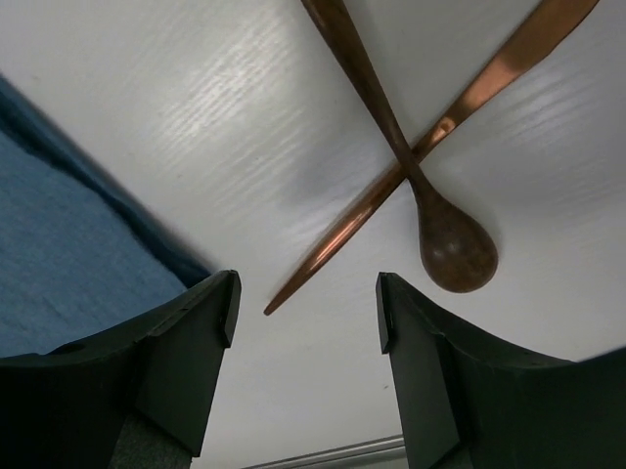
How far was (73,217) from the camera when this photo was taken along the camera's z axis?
0.20m

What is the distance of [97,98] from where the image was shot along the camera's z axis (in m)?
0.16

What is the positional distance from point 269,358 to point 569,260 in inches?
7.28

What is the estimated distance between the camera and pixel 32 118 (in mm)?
168

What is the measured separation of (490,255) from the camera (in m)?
0.17

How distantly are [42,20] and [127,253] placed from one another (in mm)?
108

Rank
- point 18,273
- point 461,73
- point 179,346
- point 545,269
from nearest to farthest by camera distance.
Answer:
point 179,346 → point 461,73 → point 545,269 → point 18,273

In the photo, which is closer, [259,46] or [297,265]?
[259,46]

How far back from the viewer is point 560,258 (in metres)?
0.18

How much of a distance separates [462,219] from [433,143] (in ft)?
0.12

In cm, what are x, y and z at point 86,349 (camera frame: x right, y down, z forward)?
(-4.6, 2.3, 7.5)

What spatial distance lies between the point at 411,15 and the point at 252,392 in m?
0.26

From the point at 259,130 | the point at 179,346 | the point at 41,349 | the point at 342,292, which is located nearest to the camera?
the point at 179,346

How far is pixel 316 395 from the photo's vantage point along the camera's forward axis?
27.6cm

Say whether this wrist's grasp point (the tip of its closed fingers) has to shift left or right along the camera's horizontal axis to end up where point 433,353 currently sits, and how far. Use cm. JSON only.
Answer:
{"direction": "right", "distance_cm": 3.0}

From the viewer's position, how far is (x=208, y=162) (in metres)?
0.17

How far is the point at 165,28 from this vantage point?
0.14 m

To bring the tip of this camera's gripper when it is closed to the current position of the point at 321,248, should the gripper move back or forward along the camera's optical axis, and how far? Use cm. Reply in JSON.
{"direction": "forward", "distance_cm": 4.3}

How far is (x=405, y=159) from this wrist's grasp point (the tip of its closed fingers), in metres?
0.06

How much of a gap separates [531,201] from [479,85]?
0.06m

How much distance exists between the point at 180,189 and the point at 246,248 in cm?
4.4

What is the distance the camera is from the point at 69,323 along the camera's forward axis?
250mm

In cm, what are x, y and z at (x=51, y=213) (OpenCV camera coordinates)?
(-14.1, -1.0, 19.8)

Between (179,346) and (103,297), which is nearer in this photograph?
(179,346)

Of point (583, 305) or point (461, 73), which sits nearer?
point (461, 73)

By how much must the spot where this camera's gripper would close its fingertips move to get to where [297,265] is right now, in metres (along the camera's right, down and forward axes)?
(-0.007, -0.001, 0.053)

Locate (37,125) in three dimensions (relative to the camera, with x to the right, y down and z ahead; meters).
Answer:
(-0.127, -0.048, 0.170)
